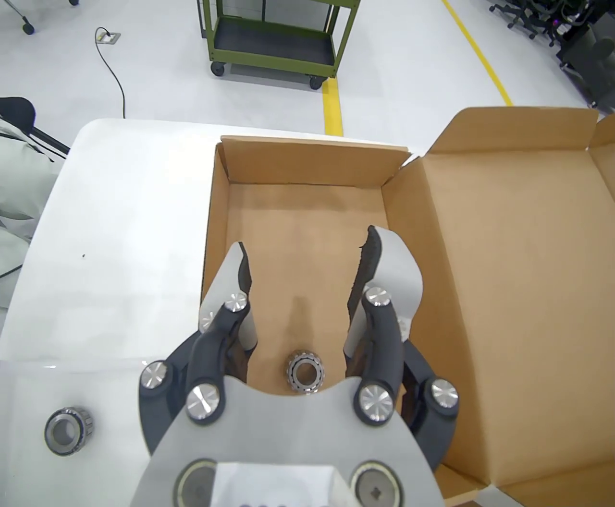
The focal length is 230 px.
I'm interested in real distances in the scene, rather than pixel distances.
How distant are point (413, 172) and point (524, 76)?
2637 millimetres

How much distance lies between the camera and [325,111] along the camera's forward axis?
46.62 inches

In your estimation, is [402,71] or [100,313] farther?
[402,71]

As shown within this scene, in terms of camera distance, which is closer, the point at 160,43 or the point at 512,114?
the point at 512,114

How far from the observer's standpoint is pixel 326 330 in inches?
9.23

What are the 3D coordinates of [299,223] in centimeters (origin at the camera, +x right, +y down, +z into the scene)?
(0.0, -2.4, 27.3)

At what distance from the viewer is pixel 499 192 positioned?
0.223 metres

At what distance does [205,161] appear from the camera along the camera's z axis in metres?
0.295

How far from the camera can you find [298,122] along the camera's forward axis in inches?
44.54

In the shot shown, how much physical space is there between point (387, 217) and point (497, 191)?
0.115 metres

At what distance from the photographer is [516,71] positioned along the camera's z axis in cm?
169.0

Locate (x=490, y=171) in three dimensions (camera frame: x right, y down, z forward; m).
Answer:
(0.206, -0.078, 0.232)

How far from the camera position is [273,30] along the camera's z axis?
116.1 cm

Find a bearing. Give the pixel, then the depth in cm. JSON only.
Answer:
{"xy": [304, 371], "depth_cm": 21.2}

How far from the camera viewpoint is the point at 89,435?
0.182 metres

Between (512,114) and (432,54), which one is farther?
(432,54)

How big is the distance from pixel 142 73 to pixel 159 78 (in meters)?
0.098

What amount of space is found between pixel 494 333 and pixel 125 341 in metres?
0.334
